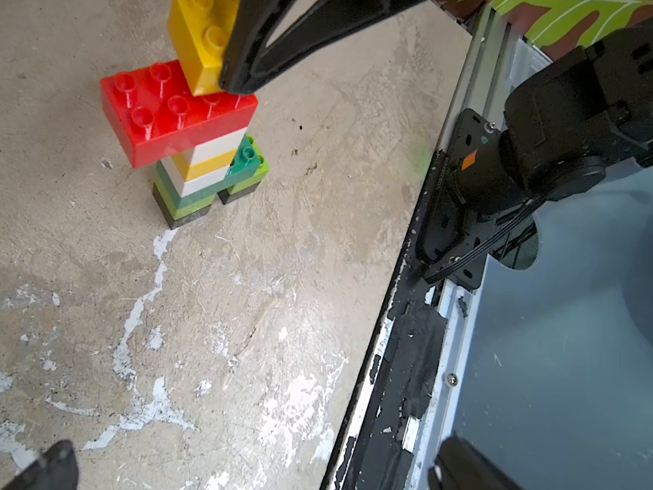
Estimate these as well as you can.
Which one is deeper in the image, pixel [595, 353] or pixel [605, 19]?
pixel [605, 19]
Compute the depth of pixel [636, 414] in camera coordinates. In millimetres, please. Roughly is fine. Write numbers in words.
four hundred fifty-seven millimetres
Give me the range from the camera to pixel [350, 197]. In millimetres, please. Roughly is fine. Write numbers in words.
three hundred sixty-one millimetres
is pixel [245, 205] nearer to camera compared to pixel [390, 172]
yes
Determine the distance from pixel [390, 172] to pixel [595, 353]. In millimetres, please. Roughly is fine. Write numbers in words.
two hundred ninety-two millimetres
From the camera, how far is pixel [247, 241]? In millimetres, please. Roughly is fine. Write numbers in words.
two hundred ninety-six millimetres
